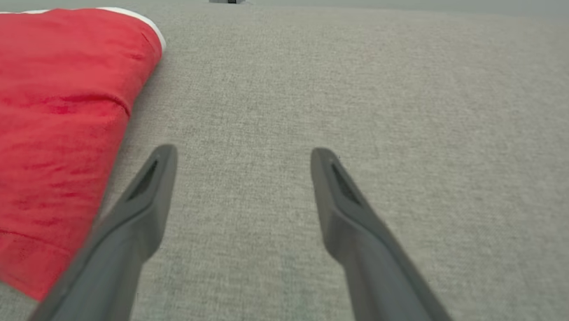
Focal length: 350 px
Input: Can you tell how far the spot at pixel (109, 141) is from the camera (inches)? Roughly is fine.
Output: 6 inches
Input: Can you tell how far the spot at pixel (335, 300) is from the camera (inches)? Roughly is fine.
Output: 5 inches
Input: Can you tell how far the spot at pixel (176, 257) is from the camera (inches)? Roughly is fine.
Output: 6 inches
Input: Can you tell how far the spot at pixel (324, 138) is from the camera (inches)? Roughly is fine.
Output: 8 inches
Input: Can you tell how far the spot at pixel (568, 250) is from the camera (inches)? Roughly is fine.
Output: 6 inches
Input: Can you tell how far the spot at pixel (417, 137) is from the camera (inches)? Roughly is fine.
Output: 8 inches
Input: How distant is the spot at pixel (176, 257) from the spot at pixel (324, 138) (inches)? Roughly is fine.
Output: 4 inches
